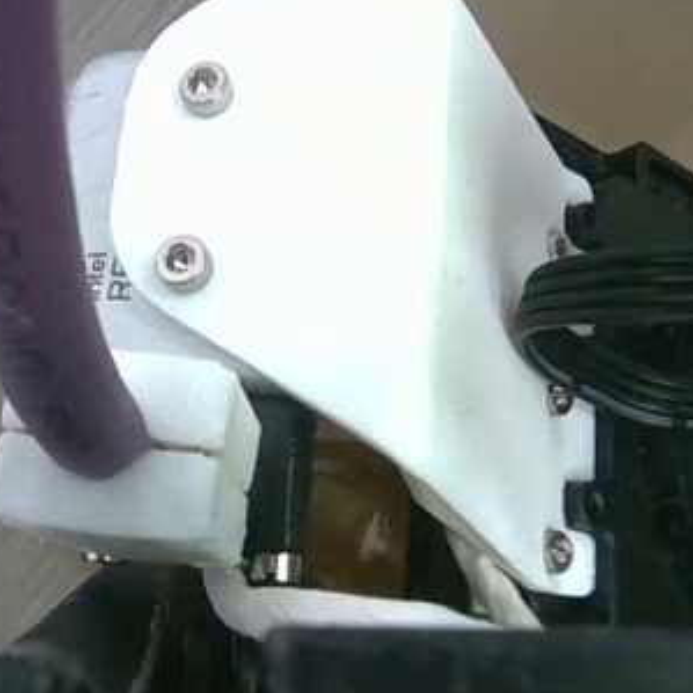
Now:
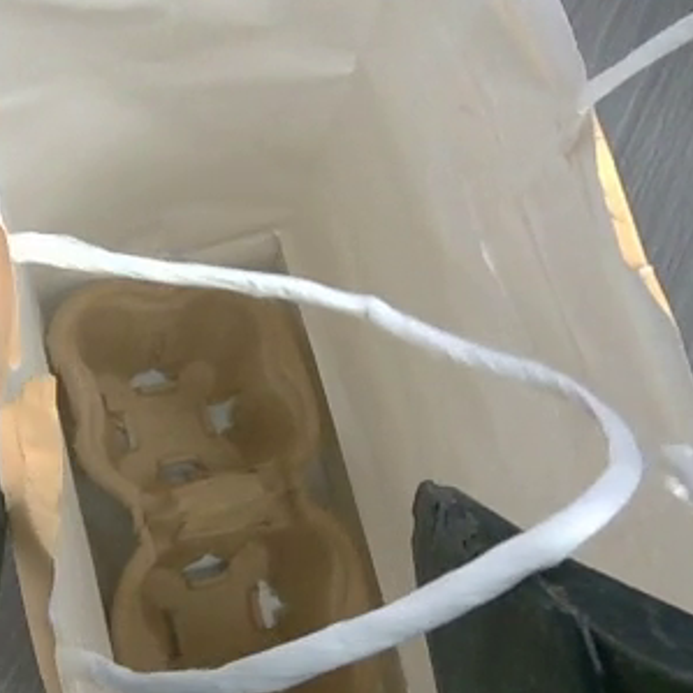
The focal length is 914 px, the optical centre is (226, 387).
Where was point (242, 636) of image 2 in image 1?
hidden
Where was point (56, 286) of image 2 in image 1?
hidden
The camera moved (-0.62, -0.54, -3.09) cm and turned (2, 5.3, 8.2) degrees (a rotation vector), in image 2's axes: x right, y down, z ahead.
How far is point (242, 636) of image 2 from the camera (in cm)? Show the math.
Same point in image 1: hidden, so can't triangulate
Depth by eye ≈ 38.0 cm
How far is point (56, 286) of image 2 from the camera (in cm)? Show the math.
Same point in image 1: hidden, so can't triangulate
Depth by eye ≈ 37.0 cm
